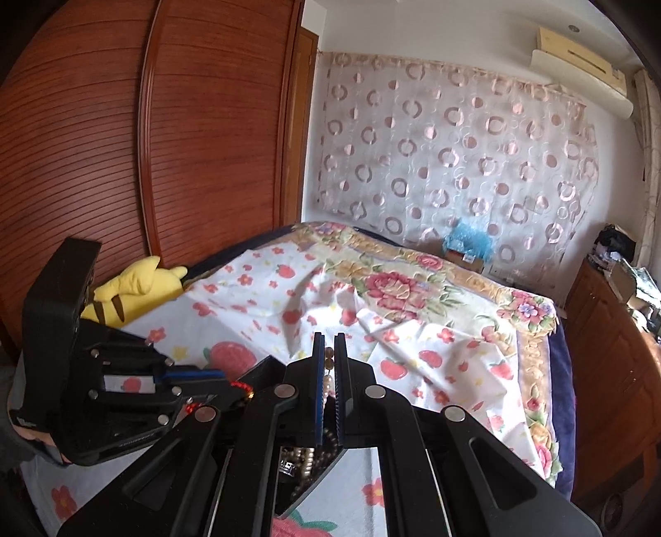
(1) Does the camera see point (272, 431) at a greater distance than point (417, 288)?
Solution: nope
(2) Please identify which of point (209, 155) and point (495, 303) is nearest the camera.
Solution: point (209, 155)
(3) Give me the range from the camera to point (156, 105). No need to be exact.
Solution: roughly 0.54 meters
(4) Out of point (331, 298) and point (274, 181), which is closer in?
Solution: point (331, 298)
